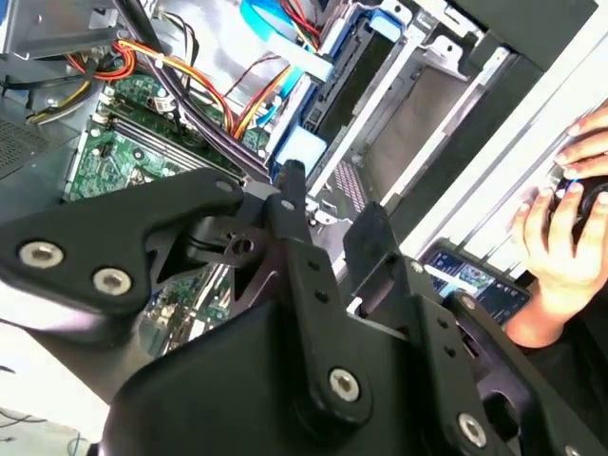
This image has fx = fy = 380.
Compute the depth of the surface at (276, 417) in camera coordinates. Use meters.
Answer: 0.062 meters
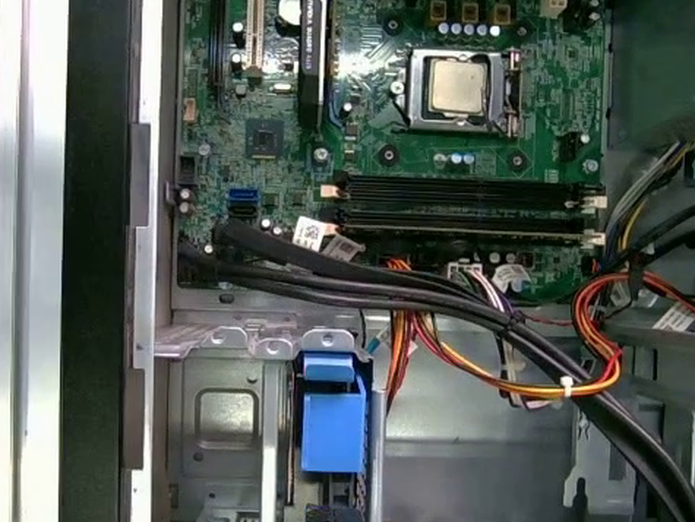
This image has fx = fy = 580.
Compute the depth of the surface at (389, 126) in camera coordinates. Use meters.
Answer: 0.341 meters
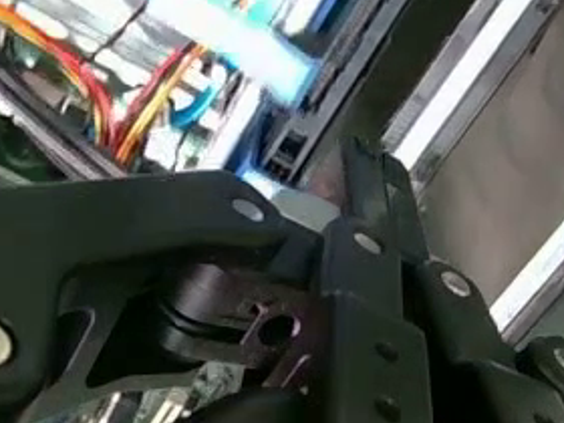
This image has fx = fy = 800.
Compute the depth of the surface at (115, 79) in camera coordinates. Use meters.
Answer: 0.343 meters
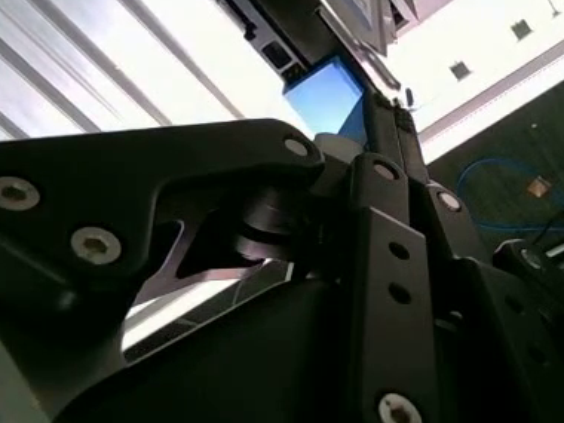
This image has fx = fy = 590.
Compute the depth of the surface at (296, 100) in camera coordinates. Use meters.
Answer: 0.172 meters
